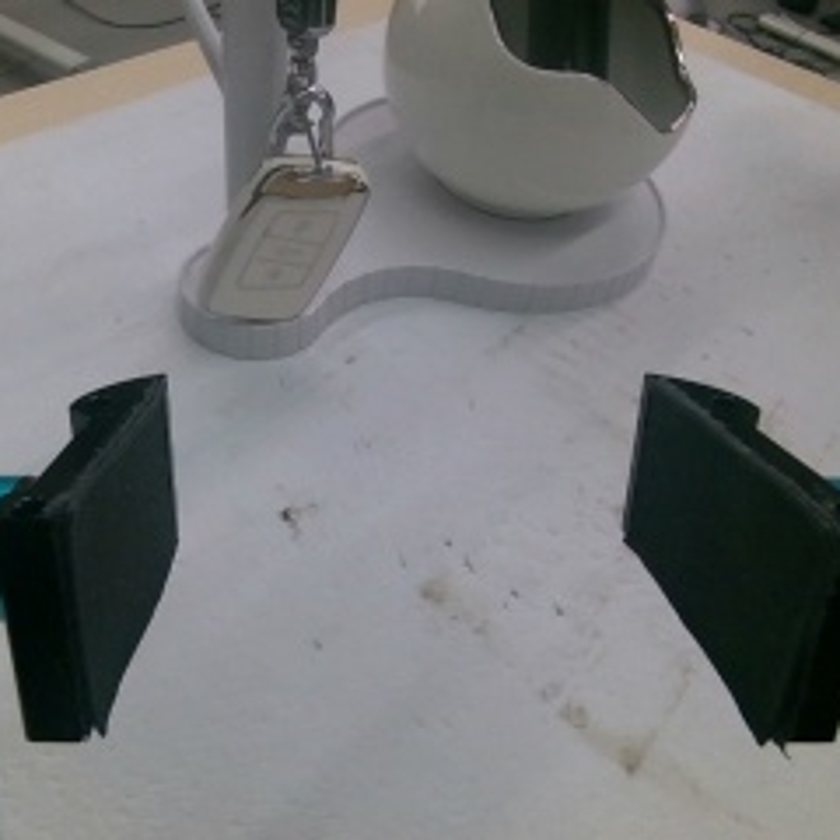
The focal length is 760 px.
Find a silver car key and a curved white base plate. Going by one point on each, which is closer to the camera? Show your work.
Silver car key: pixel (295, 208), depth ~ 23.8 cm
Curved white base plate: pixel (432, 250), depth ~ 32.4 cm
Depths: 23.8 < 32.4
Closer to the camera: silver car key
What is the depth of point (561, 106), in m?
0.276
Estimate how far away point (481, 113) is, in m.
0.289
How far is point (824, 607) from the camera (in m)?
0.072
